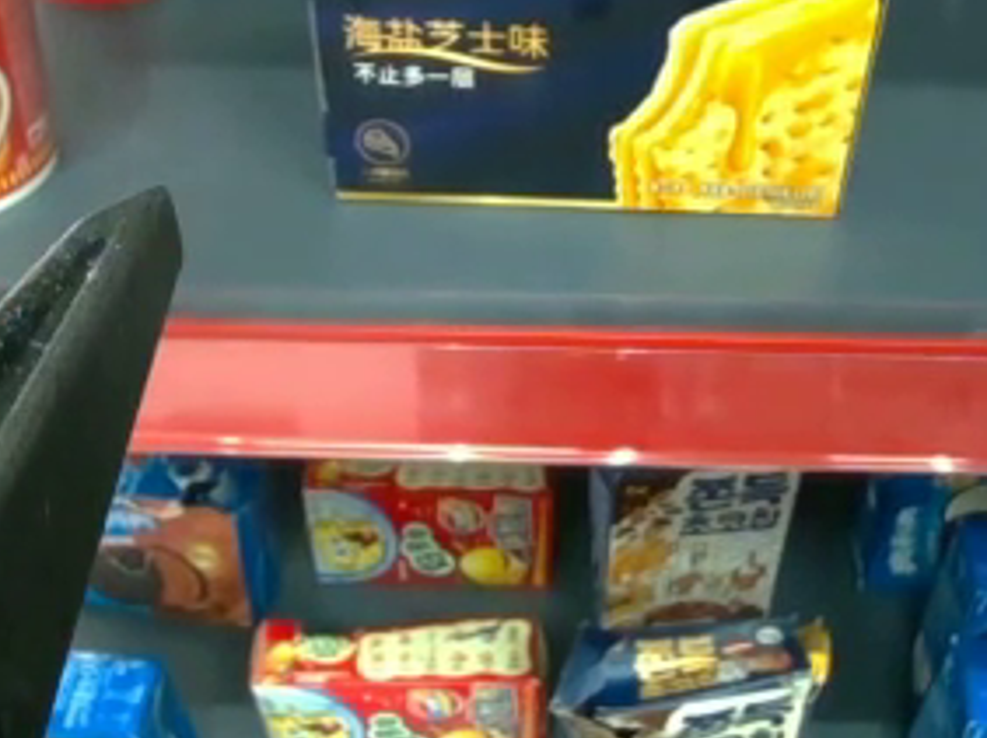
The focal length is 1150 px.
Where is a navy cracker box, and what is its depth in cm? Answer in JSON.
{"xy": [596, 1], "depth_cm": 30.1}
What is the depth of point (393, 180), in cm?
34.3
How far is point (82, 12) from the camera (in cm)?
44.0
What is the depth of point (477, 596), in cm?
69.7
